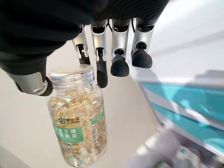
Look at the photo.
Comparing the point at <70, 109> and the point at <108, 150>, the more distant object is the point at <108, 150>.
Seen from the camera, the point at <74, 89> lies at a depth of 97 mm.
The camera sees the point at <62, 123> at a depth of 94 mm.
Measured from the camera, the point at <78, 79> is 97 mm away.
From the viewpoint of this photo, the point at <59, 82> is 93 mm away.
